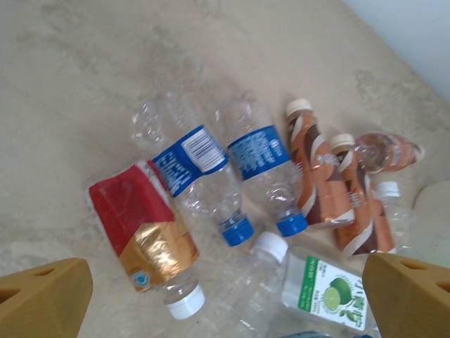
From the camera's perspective, is 'to the left of the lime label at pixel <332, 293>' a wrong description of where the blue label at pixel <258, 151> is?

no

If the robot pushed the blue label at pixel <258, 151> sideways toward the lime label at pixel <332, 293>, would it push to the left or right, as seen by the camera?

right

Suppose the image is mirrored so that its top and bottom trade places. Is the bottle at pixel <324, 203> then on the left or right side?

right

If you convert top-origin pixel y to y-up coordinates using y' = height - y, which has the larger y', the lime label at pixel <332, 293> or the bottle at pixel <324, 203>?

the bottle

Calling sorted(objects, key=lambda o: o.y) on pixel coordinates with y pointing down, which is first, the blue cap at pixel <290, 225> or the lime label at pixel <332, 293>?

the blue cap

